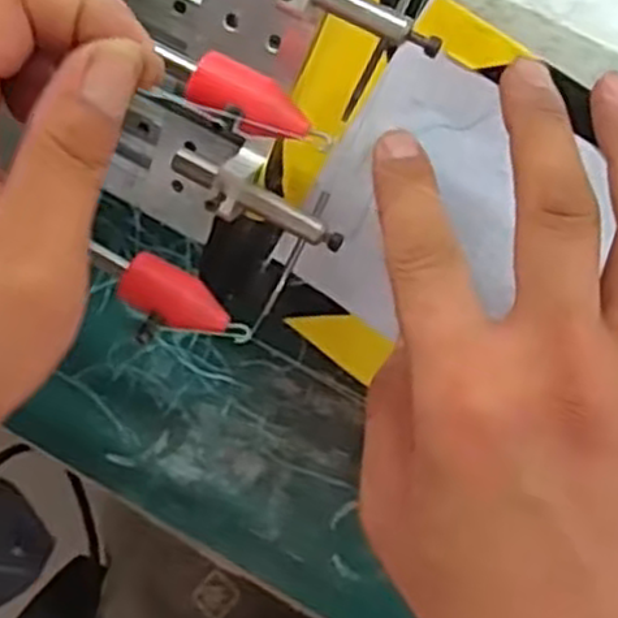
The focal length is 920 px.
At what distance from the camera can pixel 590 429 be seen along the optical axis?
257 millimetres

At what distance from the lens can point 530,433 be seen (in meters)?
0.257

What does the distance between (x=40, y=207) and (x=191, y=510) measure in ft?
0.742

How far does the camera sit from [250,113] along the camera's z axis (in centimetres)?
28.7

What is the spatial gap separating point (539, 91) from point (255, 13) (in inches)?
5.22

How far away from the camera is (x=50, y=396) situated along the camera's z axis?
438 mm

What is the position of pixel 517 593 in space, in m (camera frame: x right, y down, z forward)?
(0.059, 0.079, 0.270)

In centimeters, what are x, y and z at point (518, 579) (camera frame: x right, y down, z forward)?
(5.9, 7.4, 26.8)

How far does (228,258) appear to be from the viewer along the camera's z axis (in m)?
0.367

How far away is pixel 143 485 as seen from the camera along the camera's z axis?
444 mm

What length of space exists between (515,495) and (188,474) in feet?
0.708

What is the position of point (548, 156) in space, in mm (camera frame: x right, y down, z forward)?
(70, -45, 262)

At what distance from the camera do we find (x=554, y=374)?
256 mm

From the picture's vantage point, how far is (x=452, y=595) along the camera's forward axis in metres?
0.277

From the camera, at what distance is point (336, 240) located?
1.071 ft
